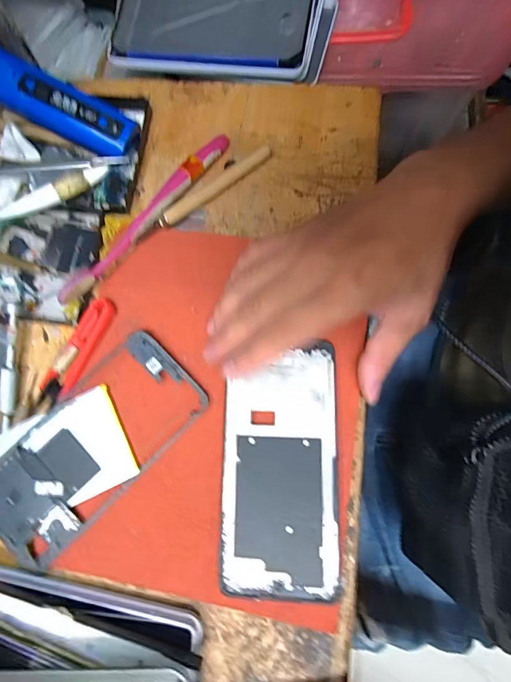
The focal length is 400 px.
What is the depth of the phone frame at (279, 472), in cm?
26.7
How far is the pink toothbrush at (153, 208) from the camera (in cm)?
31.4
